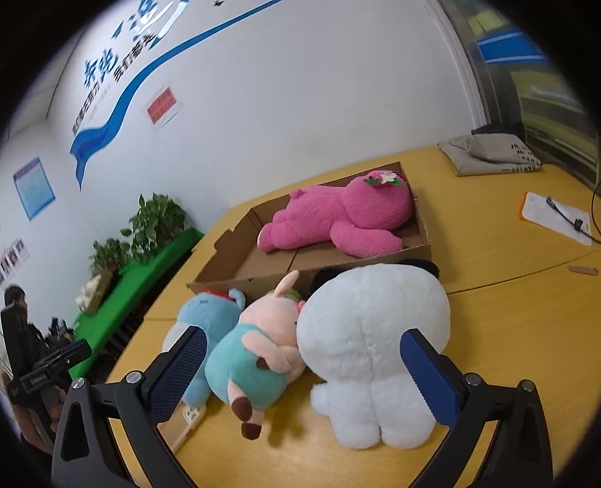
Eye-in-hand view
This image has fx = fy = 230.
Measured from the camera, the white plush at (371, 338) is 16 centimetres away.
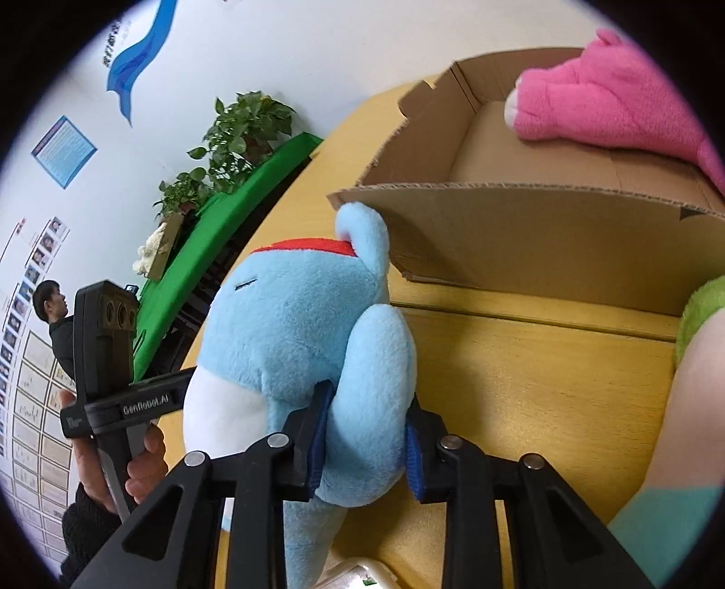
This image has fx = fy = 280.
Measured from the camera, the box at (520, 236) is 11 centimetres away.
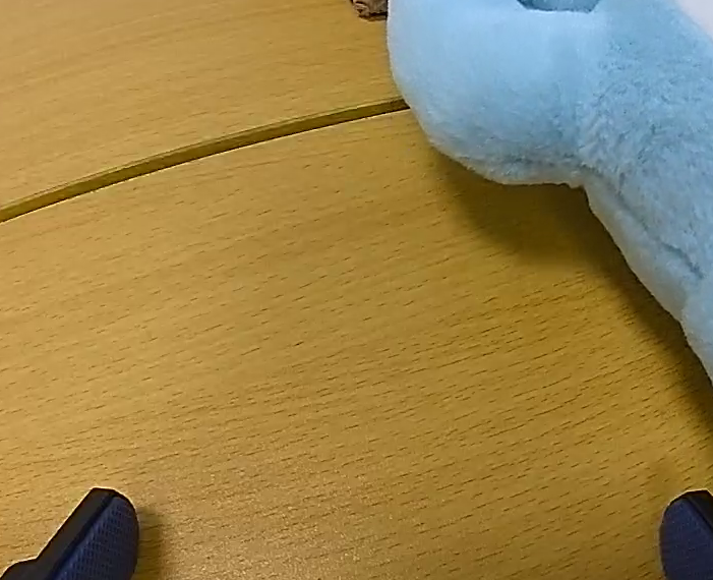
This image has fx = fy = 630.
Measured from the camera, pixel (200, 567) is 12 centimetres away.
